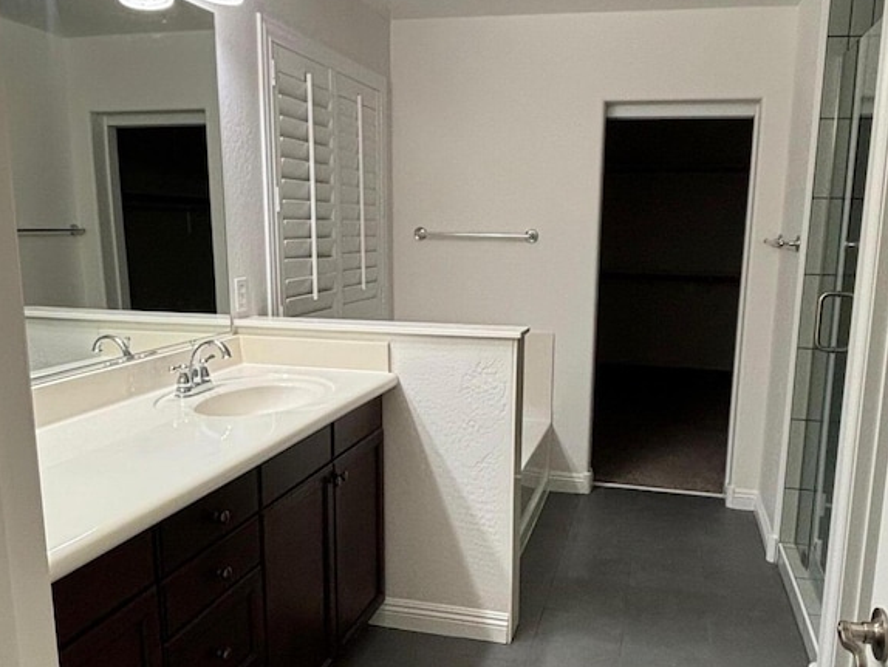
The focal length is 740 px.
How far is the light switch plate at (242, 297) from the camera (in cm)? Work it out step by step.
Endpoints: (240, 277), (241, 317)
Real span ≈ 13.8 cm
Span in pixels = √((241 − 240)² + (317 − 277)²) = 40 px
Distance = focal length × real span ÷ span in pixels = 740 × 13.8 ÷ 40 = 255.3 cm
